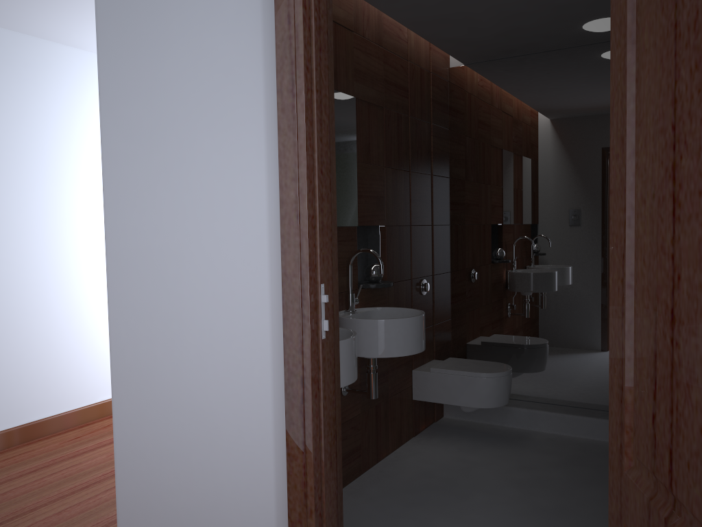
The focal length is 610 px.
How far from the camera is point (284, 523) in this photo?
5.31ft

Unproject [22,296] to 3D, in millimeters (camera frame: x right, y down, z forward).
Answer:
(-1988, 201, 3684)

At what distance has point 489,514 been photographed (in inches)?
105

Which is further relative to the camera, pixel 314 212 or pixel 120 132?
pixel 120 132

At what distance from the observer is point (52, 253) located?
3846mm

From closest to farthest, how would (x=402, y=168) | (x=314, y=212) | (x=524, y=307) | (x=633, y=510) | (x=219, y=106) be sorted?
(x=633, y=510) → (x=314, y=212) → (x=219, y=106) → (x=402, y=168) → (x=524, y=307)

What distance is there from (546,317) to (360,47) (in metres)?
2.01

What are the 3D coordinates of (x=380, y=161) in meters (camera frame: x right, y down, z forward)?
(0.16, -0.55, 3.26)

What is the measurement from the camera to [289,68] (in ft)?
4.79

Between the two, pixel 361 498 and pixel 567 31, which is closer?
pixel 361 498

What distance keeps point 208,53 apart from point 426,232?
2313 millimetres

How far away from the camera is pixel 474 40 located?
3481mm

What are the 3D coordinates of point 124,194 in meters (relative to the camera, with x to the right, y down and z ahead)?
(-0.69, -0.21, 1.86)

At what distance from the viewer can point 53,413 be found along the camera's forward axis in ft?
12.7

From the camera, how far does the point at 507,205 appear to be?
3.90 m

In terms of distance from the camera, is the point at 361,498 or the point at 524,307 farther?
the point at 524,307

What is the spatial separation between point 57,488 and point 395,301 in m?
1.97

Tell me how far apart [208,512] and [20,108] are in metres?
2.97

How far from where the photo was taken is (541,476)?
305 centimetres

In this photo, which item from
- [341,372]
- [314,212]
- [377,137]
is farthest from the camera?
[377,137]

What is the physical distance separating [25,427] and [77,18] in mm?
2422

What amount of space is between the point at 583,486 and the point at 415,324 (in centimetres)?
119

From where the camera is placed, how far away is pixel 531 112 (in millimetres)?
3791
